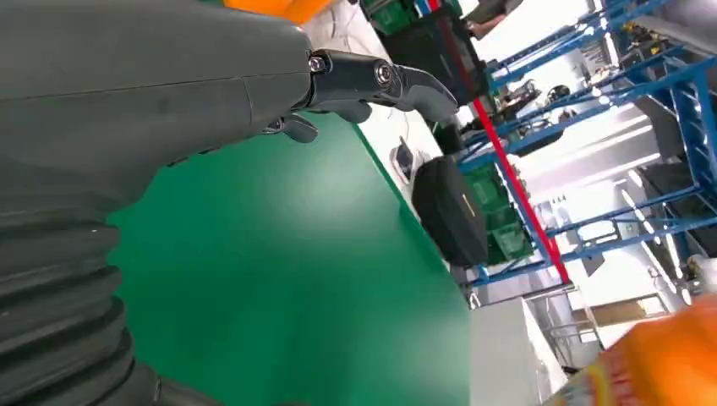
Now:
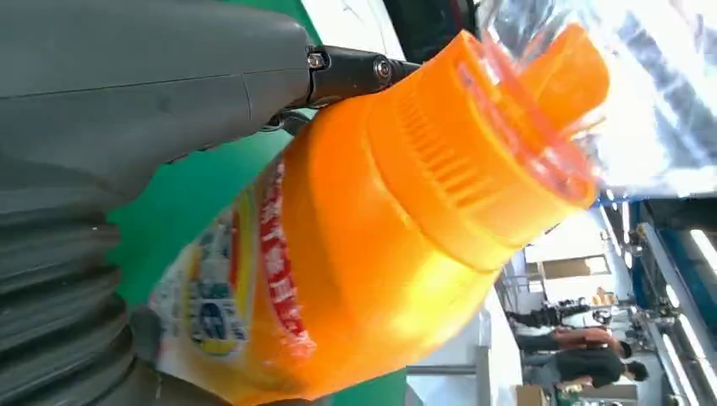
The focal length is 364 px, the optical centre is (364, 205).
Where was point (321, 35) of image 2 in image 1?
hidden
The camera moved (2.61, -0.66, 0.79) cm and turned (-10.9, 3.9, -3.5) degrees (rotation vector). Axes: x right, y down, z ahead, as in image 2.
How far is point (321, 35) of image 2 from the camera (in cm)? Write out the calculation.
In image 1: hidden, so can't triangulate
Depth ~ 71.9 cm
